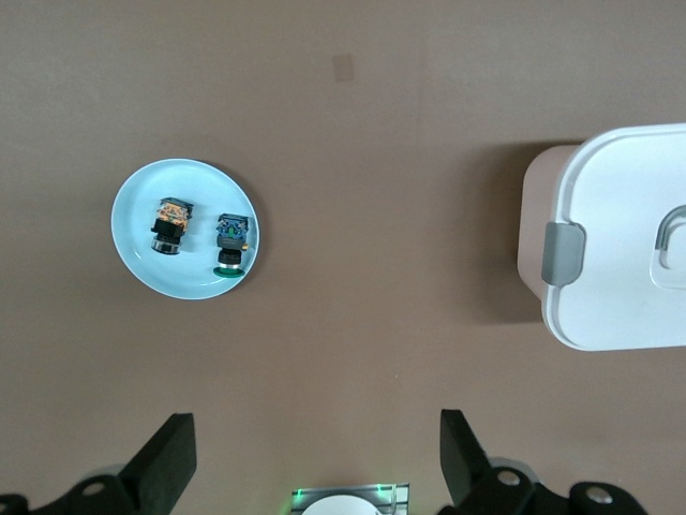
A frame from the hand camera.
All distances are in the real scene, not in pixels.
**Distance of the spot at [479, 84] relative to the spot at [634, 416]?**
Between the spot at [634, 416] and the spot at [479, 84], the distance is 57.9 cm.

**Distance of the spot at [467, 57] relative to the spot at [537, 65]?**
Between the spot at [537, 65] and the spot at [467, 57], the distance is 8.6 cm.

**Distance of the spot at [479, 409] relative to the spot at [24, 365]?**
Between the spot at [24, 365] and the spot at [479, 409], the distance is 67.9 cm.

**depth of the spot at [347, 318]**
Relative to the camera, the spot at [347, 318] sits at a depth of 58.9 cm.

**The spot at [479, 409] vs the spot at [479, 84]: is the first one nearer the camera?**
No.

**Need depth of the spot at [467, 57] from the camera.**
The camera depth at the spot at [467, 57] is 49.0 cm.

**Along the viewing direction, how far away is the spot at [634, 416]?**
The spot at [634, 416] has a depth from the camera of 66.5 cm.

